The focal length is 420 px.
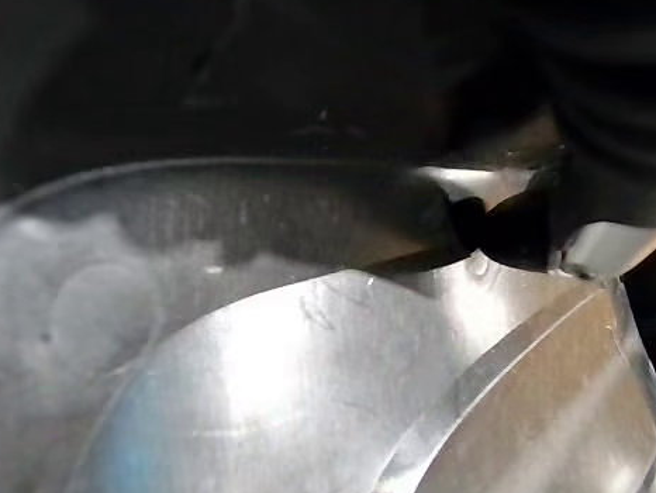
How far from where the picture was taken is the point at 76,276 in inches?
2.43

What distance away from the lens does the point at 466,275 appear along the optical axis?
100 millimetres

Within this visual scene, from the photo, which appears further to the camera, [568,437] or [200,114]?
[568,437]

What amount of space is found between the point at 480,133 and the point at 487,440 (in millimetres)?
73

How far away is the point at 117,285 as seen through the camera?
0.211 ft

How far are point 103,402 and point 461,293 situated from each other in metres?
0.075

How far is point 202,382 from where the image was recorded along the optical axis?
69 millimetres

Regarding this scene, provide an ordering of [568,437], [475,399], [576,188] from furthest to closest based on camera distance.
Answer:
[568,437]
[475,399]
[576,188]

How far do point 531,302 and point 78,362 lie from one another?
0.348ft

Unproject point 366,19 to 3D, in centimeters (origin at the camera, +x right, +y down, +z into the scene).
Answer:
(0.5, -2.7, 5.3)

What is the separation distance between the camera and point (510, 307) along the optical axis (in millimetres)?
108

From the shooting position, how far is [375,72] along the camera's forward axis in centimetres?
6.3

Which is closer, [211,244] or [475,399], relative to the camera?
[211,244]

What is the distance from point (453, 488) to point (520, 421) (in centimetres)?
3.2

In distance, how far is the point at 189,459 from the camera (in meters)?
0.065

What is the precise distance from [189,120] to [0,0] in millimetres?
24

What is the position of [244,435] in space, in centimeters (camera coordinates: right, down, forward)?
(-1.4, 3.2, 7.0)

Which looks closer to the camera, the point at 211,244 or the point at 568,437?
the point at 211,244

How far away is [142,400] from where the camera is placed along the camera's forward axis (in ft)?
0.213

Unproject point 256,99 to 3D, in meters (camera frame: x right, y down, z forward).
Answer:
(-0.010, -0.021, 0.063)

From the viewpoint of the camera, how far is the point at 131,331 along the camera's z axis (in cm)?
6.5

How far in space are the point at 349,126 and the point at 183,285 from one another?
0.124ft

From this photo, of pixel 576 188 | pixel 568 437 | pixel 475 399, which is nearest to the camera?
pixel 576 188
